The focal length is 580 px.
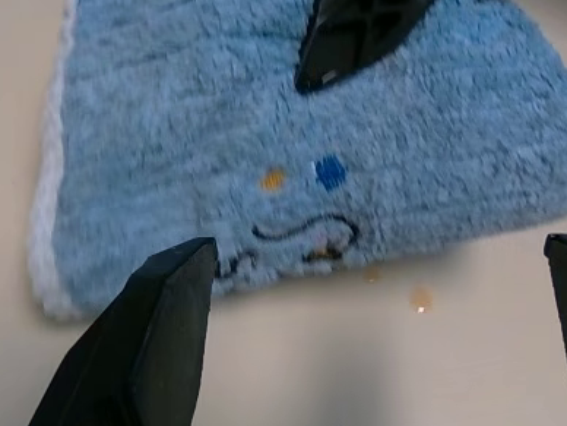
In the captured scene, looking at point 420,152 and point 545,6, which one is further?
point 545,6

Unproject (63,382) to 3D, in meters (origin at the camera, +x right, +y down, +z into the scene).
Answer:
(-0.029, 0.023, 0.080)

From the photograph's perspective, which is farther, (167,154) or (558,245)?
(167,154)

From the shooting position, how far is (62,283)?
187 mm

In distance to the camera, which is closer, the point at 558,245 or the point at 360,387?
the point at 558,245

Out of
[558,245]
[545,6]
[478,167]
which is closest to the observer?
[558,245]

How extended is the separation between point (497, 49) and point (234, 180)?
86 mm

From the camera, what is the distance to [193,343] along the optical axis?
105 mm

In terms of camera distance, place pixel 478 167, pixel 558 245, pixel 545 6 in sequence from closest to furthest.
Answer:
pixel 558 245
pixel 478 167
pixel 545 6

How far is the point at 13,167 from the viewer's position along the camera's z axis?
0.713 feet

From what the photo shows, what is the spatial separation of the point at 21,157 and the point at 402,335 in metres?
0.15

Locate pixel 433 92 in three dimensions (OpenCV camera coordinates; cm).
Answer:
(4.3, -3.5, 16.5)

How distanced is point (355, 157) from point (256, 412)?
0.09m

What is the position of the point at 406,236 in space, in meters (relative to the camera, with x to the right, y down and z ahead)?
(0.036, 0.007, 0.167)

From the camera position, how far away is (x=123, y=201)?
0.18 m

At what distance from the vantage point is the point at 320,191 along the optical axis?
0.17 meters

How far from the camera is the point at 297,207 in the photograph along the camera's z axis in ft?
0.56

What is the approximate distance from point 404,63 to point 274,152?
4.6 centimetres

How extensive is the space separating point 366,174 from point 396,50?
37mm

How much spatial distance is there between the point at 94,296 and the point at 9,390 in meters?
0.04

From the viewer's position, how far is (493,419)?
0.603 feet

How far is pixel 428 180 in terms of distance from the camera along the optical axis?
16.2 centimetres

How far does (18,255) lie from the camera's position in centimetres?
20.0
